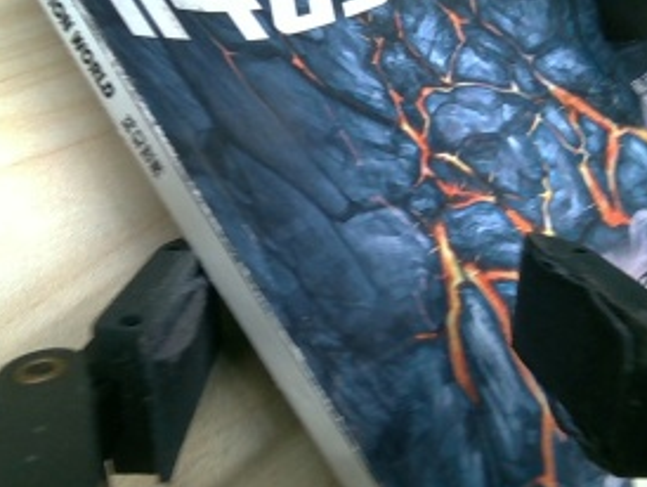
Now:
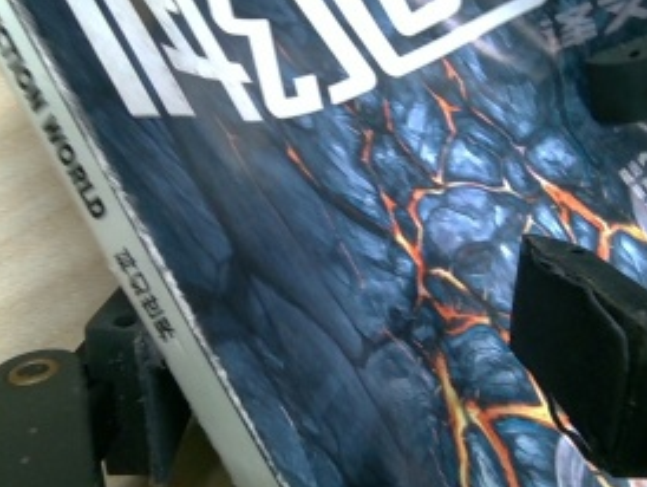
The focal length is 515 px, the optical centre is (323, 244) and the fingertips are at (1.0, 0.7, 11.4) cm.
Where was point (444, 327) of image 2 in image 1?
[446, 201]
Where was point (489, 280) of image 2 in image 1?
[496, 165]
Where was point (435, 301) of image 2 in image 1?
[439, 180]
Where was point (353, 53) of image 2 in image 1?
out of view
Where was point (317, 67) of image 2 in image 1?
out of view
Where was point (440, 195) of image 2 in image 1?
[448, 92]
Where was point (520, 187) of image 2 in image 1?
[528, 90]
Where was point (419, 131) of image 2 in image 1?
[429, 39]
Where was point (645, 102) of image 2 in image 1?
out of view
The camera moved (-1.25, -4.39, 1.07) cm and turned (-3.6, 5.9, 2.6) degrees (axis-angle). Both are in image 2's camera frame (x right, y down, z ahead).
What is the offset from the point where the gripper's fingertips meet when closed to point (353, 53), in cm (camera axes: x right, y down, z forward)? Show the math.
Same point in image 1: out of view, so can't triangulate
Estimated depth ≈ 13.5 cm
Right of the camera = (x - centre x) · depth / focal length = (353 - 323) · 13.5 / 515 = 0.8 cm
Down from the camera = (y - centre y) · depth / focal length = (53 - 244) · 13.5 / 515 = -5.0 cm
From the fingertips = (right, down, depth) - fingertips = (0.8, -5.0, 13.5) - (1.0, 0.7, 11.4) = (-0.2, -5.7, 2.1) cm
If I closed now, would that point be between the fingertips? no
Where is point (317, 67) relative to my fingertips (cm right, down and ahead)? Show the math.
Same point in image 1: out of view, so can't triangulate
Estimated depth ≈ 13.0 cm
Right of the camera = (x - centre x) · depth / focal length = (317 - 323) · 13.0 / 515 = -0.2 cm
Down from the camera = (y - centre y) · depth / focal length = (67 - 244) · 13.0 / 515 = -4.5 cm
From the fingertips = (right, down, depth) - fingertips = (-0.2, -4.5, 13.0) - (1.0, 0.7, 11.4) = (-1.2, -5.2, 1.6) cm
If I closed now, would that point be between the fingertips? no
